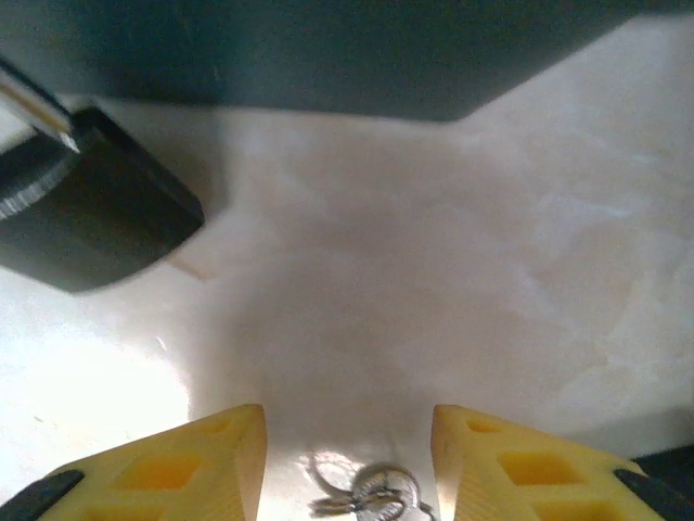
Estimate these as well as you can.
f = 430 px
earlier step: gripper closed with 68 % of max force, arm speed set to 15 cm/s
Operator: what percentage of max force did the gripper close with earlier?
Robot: it closed with 68 % of max force.
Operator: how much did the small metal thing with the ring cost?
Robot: can't tell that from a photo
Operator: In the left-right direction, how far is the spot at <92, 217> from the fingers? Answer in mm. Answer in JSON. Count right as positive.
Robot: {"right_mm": -41}
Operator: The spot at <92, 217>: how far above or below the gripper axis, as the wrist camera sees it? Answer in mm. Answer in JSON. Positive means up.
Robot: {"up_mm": 50}
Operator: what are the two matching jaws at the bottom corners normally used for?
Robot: gripping and picking things up
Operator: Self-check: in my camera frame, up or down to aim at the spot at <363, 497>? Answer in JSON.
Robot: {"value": "down"}
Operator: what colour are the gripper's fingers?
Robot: they're yellow, kind of orangey.
